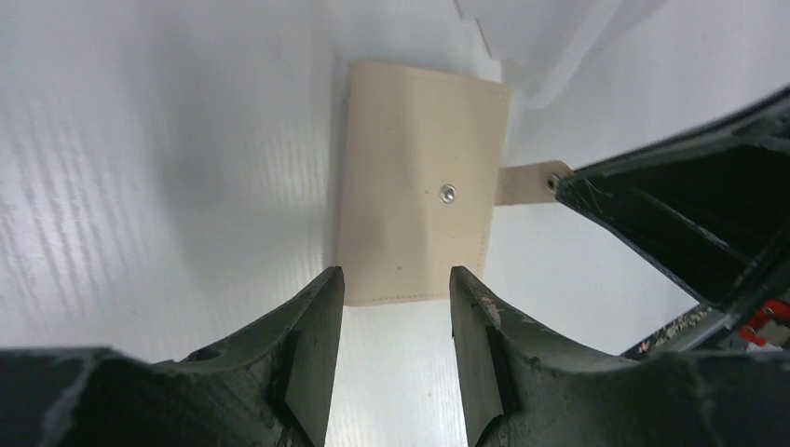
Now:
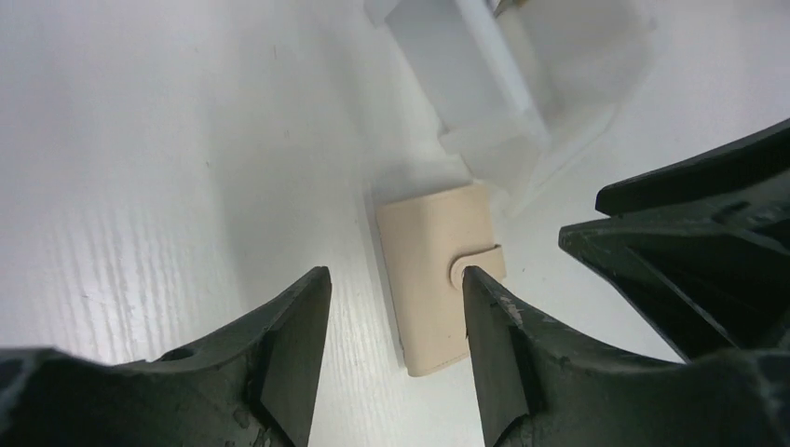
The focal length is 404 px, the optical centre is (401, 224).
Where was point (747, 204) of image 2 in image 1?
moved
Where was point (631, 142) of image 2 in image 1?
[655, 35]
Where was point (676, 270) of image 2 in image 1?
moved
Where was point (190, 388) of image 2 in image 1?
on the gripper
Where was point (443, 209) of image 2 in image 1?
[453, 92]
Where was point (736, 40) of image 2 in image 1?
out of view
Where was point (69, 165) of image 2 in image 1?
out of view
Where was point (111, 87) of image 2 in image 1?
out of view
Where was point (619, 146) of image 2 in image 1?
[643, 39]
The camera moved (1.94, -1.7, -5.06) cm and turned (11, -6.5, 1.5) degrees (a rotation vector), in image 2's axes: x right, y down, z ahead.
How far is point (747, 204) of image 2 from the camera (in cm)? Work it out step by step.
Match in image 1: it moved, so can't triangulate
Depth ~ 10.5 cm
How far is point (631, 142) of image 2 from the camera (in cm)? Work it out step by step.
Match in image 1: (655, 35)
Lens distortion: small
Without the rotation = (655, 35) rotated by (-11, 6.5, -1.5) degrees = (698, 105)
Parallax in x = 698 - 631 = 67 px
Pixels from centre = 698 - 401 = 297 px
Depth = (focal length * move right - pixels from centre * move ahead) / parallax = (404 * 1.94 - 297 * (-5.06)) / 67 = (783.76 - (-1502.82)) / 67 = 2286.58 / 67 = 34.1 cm
